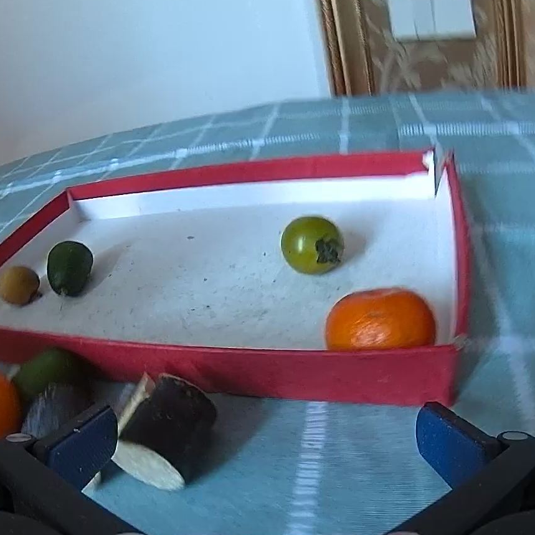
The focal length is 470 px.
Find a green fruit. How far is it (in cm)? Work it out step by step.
Position in the image: (311, 243)
Edges: (281, 245), (343, 245)
Apparent span = 343 − 281 = 62 px
True span ≈ 3.4 cm
Depth = focal length × true span / apparent span = 470 × 3.4 / 62 = 25.8 cm
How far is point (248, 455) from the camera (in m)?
0.175
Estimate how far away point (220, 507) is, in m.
0.158
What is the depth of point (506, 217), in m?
0.280
